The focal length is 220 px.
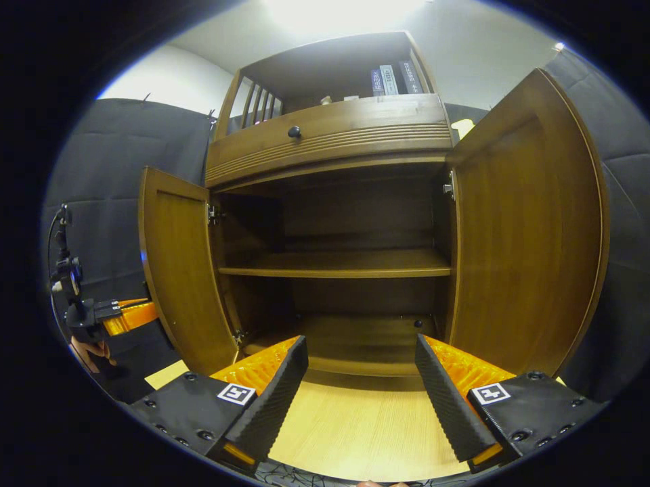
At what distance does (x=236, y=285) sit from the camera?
54.3 cm

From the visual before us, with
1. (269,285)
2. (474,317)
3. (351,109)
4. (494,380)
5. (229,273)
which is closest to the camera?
(494,380)

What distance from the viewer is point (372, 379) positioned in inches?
19.50

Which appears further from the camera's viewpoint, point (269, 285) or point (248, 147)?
point (269, 285)

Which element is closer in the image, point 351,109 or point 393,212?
point 351,109

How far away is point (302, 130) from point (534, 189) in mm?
386

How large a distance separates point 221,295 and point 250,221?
0.255 metres

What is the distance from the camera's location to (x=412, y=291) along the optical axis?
680mm

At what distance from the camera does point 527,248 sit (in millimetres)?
114

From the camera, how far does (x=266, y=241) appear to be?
677mm

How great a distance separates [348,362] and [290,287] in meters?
0.417

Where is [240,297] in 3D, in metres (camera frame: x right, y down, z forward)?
(-0.239, 0.165, 0.554)

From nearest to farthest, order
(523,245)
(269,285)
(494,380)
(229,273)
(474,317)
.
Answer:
(494,380) → (523,245) → (474,317) → (229,273) → (269,285)

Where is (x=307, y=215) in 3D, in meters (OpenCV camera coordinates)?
(-0.059, -0.106, 0.717)

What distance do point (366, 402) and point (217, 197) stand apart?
27.02 inches

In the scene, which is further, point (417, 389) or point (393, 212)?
point (393, 212)

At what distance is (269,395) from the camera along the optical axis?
2.82 inches

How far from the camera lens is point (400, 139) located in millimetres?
305

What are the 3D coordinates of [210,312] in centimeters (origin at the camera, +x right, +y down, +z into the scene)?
(-27.1, 17.4, 42.5)

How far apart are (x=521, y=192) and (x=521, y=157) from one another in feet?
0.108

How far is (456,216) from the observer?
0.284 metres

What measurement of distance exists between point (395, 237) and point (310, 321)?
1.465ft

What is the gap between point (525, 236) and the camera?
4.57 inches
